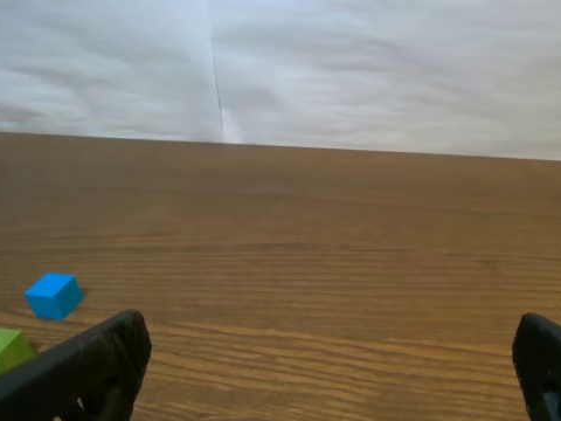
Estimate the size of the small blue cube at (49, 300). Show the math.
Physical size ≈ 4.2 cm
Opposite edges: (35, 314), (74, 279)
Size in pixels = √((74 − 35)² + (314 − 279)²) = 52 px
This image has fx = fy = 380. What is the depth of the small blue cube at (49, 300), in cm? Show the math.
Depth = focal length × physical size ÷ size in pixels = 380 × 4.2 ÷ 52 = 30.7 cm
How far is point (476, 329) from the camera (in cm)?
32.2
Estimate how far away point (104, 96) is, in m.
0.63
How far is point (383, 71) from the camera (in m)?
0.56
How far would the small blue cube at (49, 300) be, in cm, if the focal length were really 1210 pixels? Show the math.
Depth = focal length × physical size ÷ size in pixels = 1210 × 4.2 ÷ 52 = 97.7 cm
